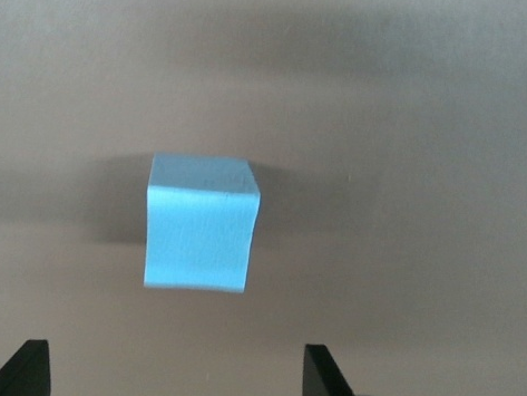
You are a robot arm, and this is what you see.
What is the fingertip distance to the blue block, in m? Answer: 0.087 metres.
